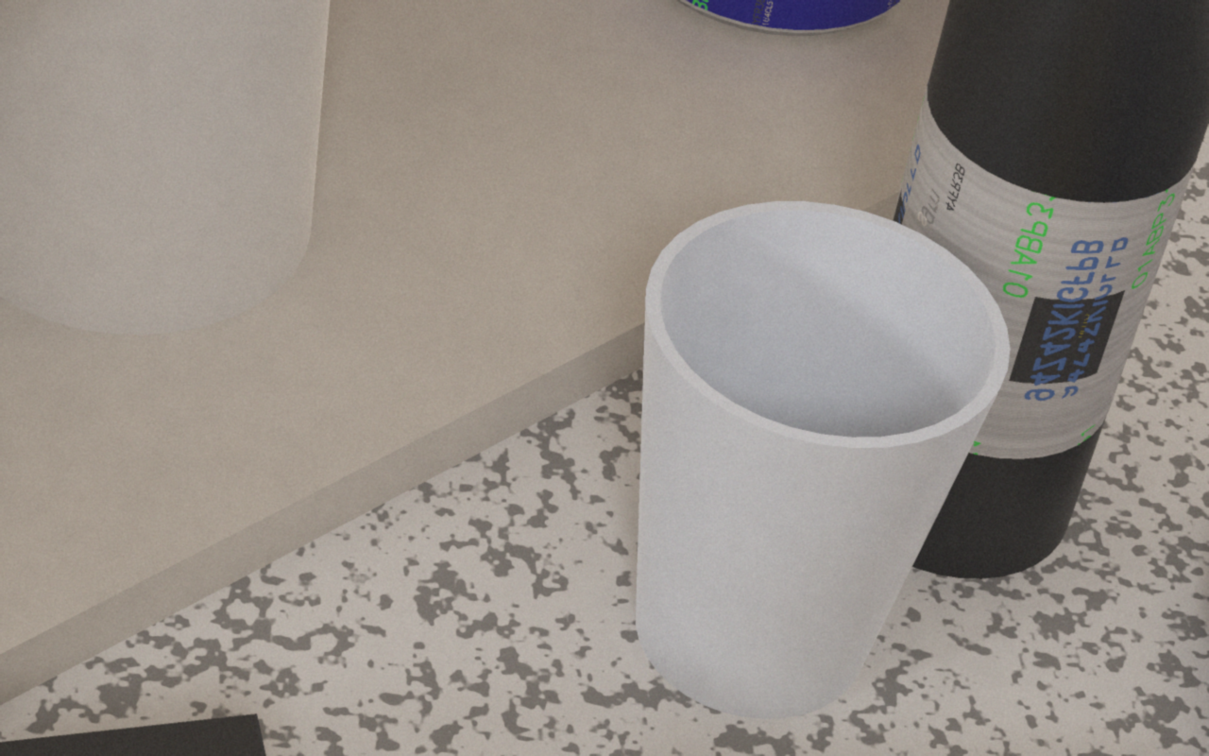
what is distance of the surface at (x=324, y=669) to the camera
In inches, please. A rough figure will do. 24 inches
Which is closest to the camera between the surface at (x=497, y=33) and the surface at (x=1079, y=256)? the surface at (x=1079, y=256)
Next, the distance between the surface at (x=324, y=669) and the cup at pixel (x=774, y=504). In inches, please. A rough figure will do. 5 inches
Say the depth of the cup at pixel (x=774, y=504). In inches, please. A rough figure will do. 22 inches
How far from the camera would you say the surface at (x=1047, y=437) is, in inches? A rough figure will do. 25 inches
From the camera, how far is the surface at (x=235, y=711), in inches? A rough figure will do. 24 inches
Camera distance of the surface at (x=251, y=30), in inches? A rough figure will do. 24 inches
